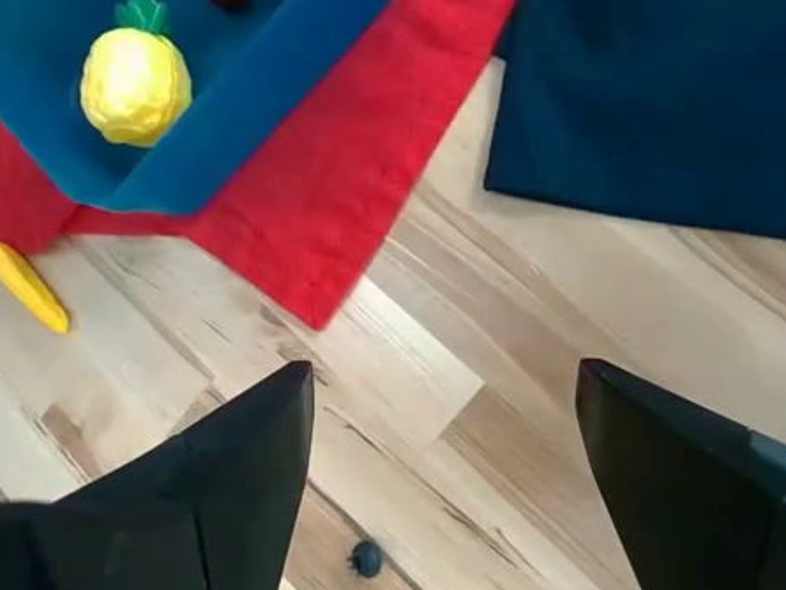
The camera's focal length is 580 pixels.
Tell me which way the navy cloth located at (726, 96) should move sideways to be centred in the frame. Answer in JSON.
Answer:
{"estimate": "left"}
If the yellow toy pineapple located at (136, 78) had to go to where the navy cloth located at (726, 96) is, what would the move be in the camera's left/right, up/down and forward/back directions? [centimetres] No need to be exact. Use signs: + is right and up and forward. Answer in JSON.
Answer:
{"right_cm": 26, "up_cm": -1, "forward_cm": -1}
